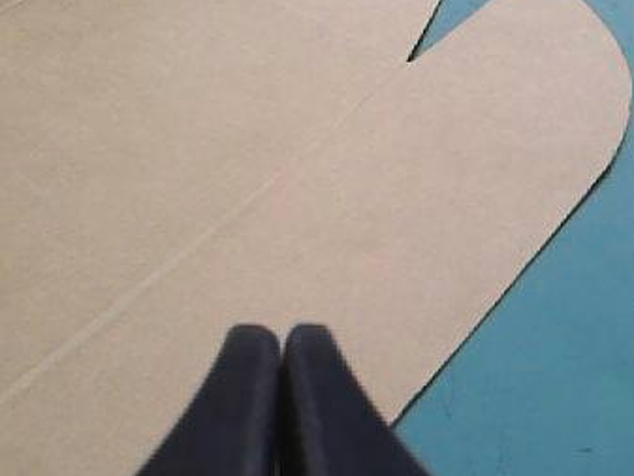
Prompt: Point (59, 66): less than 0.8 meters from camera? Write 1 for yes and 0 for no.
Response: 1

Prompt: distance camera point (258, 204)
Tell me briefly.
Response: 0.367 meters or so.

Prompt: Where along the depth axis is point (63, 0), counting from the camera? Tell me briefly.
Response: 0.461 meters.

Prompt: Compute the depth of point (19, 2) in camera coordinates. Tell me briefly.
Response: 0.459 meters.

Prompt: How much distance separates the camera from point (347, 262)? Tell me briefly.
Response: About 0.348 meters from the camera.

